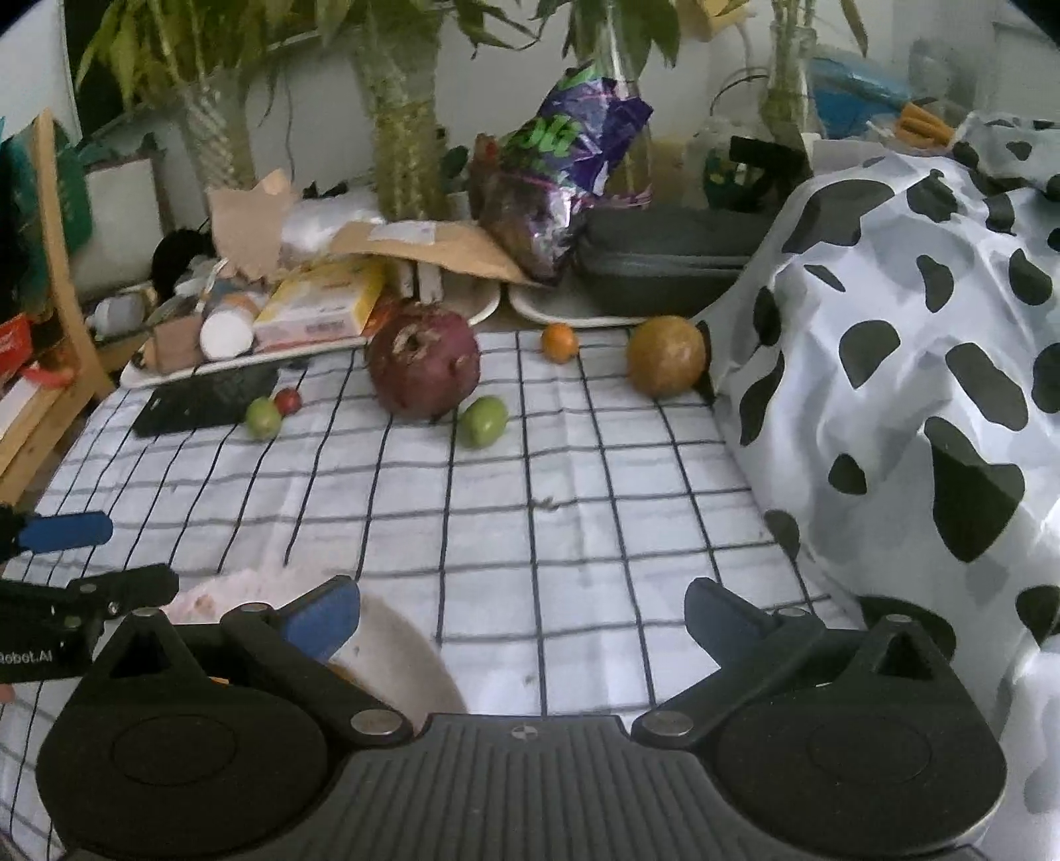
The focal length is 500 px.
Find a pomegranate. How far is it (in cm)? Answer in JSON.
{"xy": [424, 354], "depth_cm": 29.0}
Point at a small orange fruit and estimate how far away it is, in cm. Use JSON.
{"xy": [668, 354], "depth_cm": 30.9}
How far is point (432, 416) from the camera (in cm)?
33.4
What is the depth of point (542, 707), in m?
0.192
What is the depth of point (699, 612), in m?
0.115
